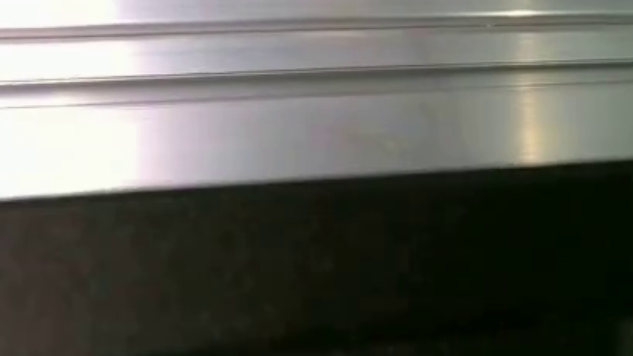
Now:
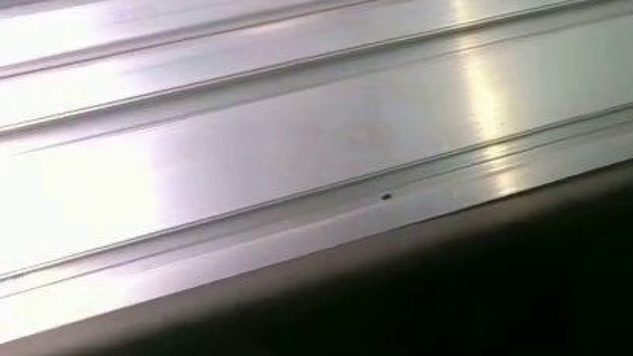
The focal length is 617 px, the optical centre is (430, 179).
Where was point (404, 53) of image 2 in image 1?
[449, 79]
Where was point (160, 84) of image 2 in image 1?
[225, 66]
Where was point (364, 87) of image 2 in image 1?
[406, 103]
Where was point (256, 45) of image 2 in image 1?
[316, 48]
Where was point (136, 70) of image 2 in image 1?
[208, 50]
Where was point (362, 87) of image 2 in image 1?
[404, 103]
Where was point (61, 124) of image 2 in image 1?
[133, 85]
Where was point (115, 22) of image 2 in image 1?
[198, 5]
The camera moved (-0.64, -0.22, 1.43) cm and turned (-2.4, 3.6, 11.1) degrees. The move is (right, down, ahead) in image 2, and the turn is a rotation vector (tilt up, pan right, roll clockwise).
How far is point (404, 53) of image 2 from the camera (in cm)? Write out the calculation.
In image 1: (449, 79)
Lens distortion: small
With the camera's turn undone = (449, 79) rotated by (2.4, -3.6, -11.1) degrees = (388, 54)
Parallax in x = 388 - 404 = -16 px
Pixels from centre = 388 - 430 = -42 px
Depth = (focal length × move right - pixels from centre × move ahead) / parallax = (617 × (-0.64) - (-42) × 1.43) / (-16) = (-394.88 - (-60.06)) / (-16) = -334.82 / (-16) = 20.9 cm
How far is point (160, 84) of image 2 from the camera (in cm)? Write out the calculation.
In image 1: (225, 66)
Lens distortion: small
With the camera's turn undone = (225, 66) rotated by (2.4, -3.6, -11.1) degrees = (158, 83)
Parallax in x = 158 - 160 = -2 px, too small to triangulate
Depth by eye ≈ 18.6 cm
